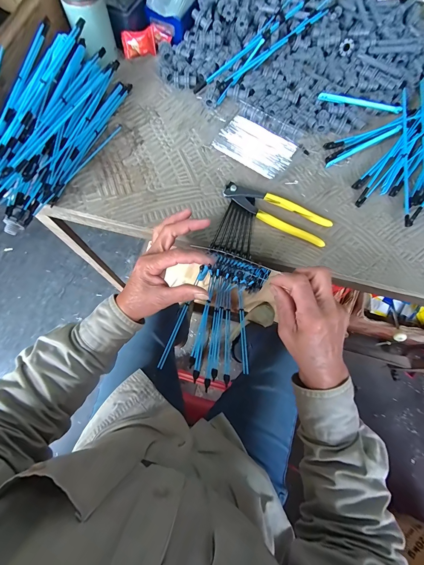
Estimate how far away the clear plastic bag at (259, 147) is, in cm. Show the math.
Edge pixels: (221, 128), (289, 165)
True size across the line of sight ≈ 12.6 cm
Size in the image = √((289 − 221)² + (165 − 128)²) = 77 px
Focal length ≈ 270 px
Depth = focal length × true size ÷ size in the image = 270 × 12.6 ÷ 77 = 44.2 cm
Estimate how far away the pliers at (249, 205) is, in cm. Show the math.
Edge pixels: (223, 194), (324, 242)
True size across the line of sight ≈ 16.7 cm
Size in the image = √((324 − 223)² + (242 − 194)²) = 112 px
Depth = focal length × true size ÷ size in the image = 270 × 16.7 ÷ 112 = 40.3 cm
